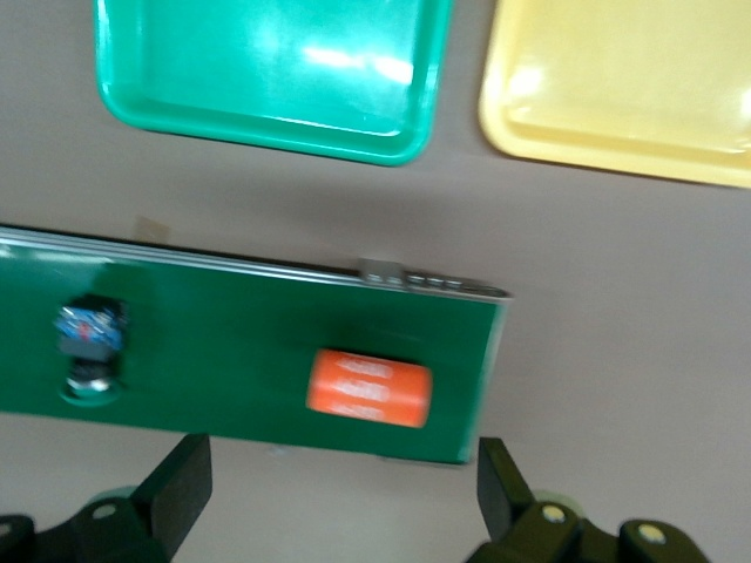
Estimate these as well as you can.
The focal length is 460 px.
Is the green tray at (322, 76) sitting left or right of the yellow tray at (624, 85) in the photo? Left
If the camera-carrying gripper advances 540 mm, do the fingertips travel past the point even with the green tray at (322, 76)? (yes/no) Yes
